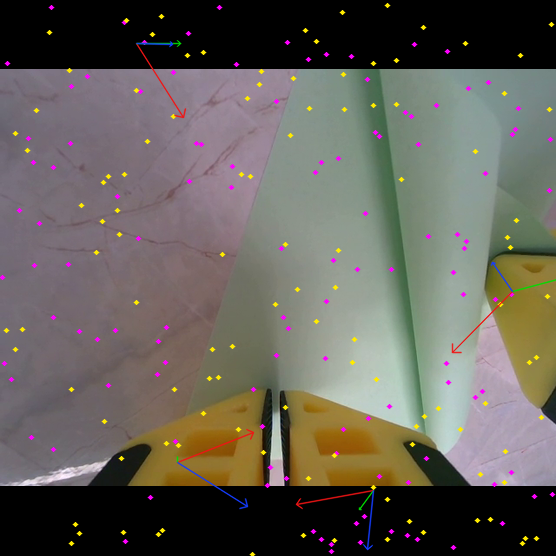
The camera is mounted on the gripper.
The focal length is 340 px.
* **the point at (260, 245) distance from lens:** 7.6 centimetres.
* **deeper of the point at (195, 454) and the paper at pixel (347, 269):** The paper at pixel (347, 269).
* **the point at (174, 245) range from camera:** 6.9 centimetres.
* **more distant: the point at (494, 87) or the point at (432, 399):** The point at (432, 399).
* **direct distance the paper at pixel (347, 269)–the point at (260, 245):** 2.6 centimetres.
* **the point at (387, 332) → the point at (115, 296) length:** 7.6 centimetres.
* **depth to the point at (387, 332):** 10.3 centimetres.
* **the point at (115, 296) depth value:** 6.7 centimetres.
